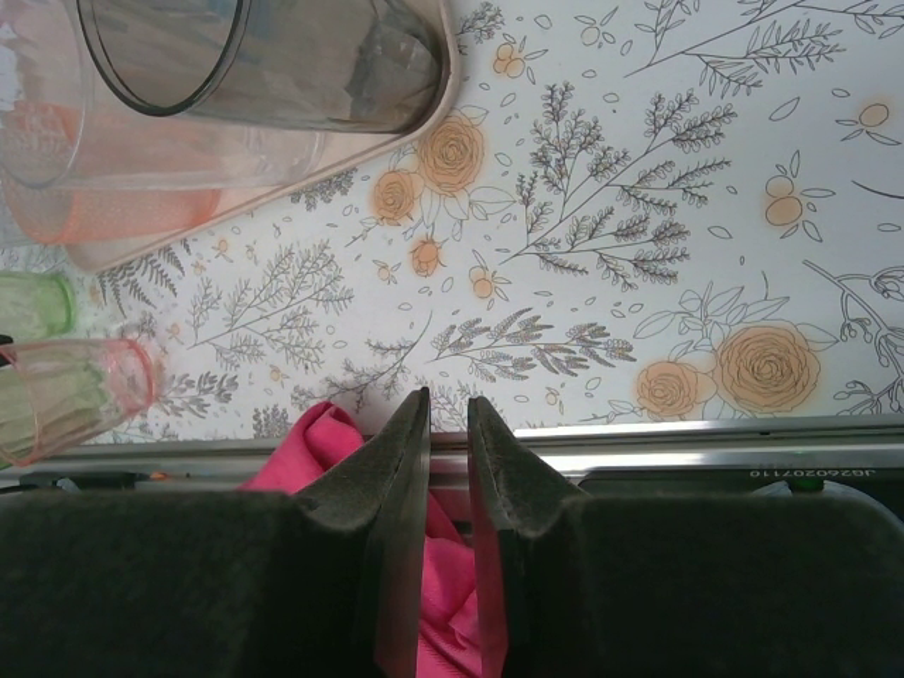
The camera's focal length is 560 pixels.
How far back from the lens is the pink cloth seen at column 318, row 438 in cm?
31.2
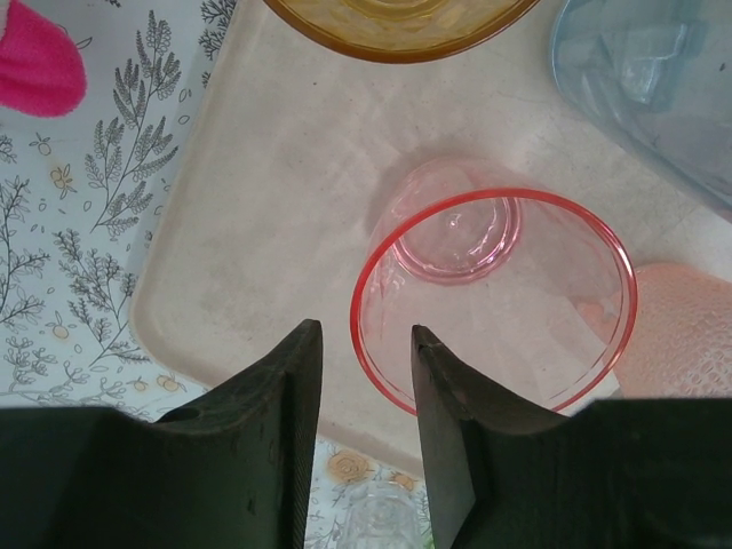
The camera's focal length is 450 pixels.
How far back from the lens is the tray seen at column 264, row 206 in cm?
21.5
